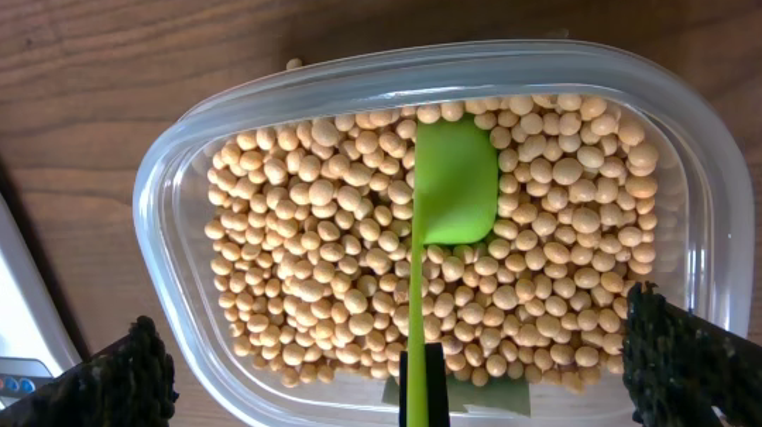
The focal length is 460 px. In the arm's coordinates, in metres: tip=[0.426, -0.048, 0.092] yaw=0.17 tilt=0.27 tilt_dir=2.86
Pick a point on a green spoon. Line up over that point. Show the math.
Green spoon: at (457, 172)
Where the gripper would land: (420, 248)
Gap right in the image ≈ 0.010 m
Gap up in the image ≈ 0.025 m
Image right, in the arm's axes = (cos(yaw), sin(yaw)) = (cos(0.17), sin(0.17)) = (0.986, 0.169)
Image up, in the arm's axes = (-sin(yaw), cos(yaw)) = (-0.169, 0.986)
Move = gap right × image right + gap up × image up = 0.010 × (0.986, 0.169) + 0.025 × (-0.169, 0.986) = (0.006, 0.026) m
Target = tip + move = (0.426, -0.048) + (0.006, 0.026) = (0.432, -0.022) m
Length of the move = √(0.006² + 0.026²) = 0.027 m
Already lined up (within 0.02 m)? 0.027 ≥ 0.02, so no
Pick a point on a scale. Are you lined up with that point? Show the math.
Scale: at (3, 347)
Where the gripper would land: (420, 248)
Gap right in the image ≈ -0.254 m
Gap up in the image ≈ -0.114 m
Image right, in the arm's axes = (cos(yaw), sin(yaw)) = (cos(0.17), sin(0.17)) = (0.986, 0.169)
Image up, in the arm's axes = (-sin(yaw), cos(yaw)) = (-0.169, 0.986)
Move = gap right × image right + gap up × image up = -0.254 × (0.986, 0.169) + (-0.114) × (-0.169, 0.986) = (-0.231, -0.155) m
Target = tip + move = (0.426, -0.048) + (-0.231, -0.155) = (0.195, -0.203) m
Length of the move = √((-0.231)² + (-0.155)²) = 0.278 m
Lined up (within 0.02 m)? 0.278 ≥ 0.02, so no
